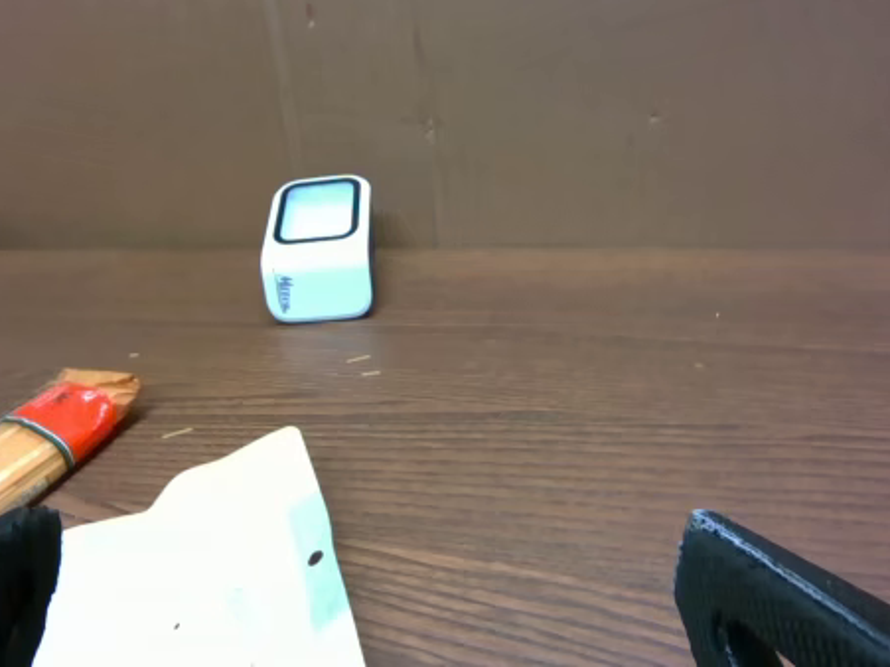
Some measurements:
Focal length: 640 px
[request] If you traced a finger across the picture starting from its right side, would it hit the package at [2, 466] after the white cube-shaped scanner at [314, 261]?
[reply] Yes
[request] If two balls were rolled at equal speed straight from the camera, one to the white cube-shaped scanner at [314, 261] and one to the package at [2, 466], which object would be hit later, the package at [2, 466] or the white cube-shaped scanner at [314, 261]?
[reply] The white cube-shaped scanner
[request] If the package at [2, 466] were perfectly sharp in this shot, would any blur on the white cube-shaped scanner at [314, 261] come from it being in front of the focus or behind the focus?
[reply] Behind the focus
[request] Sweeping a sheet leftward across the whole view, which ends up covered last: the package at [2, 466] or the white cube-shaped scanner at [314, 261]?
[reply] The package
